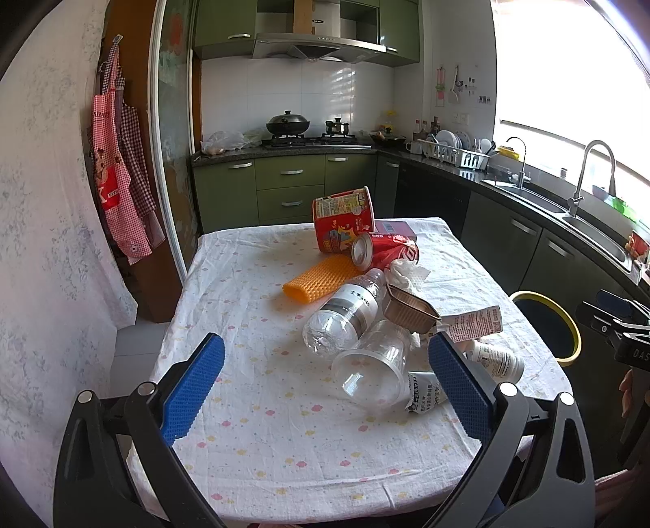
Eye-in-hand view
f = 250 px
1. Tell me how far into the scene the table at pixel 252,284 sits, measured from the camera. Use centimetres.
41.8
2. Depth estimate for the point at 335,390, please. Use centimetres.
25.7
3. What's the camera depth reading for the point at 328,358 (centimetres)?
29.8
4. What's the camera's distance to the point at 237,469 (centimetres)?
17.1
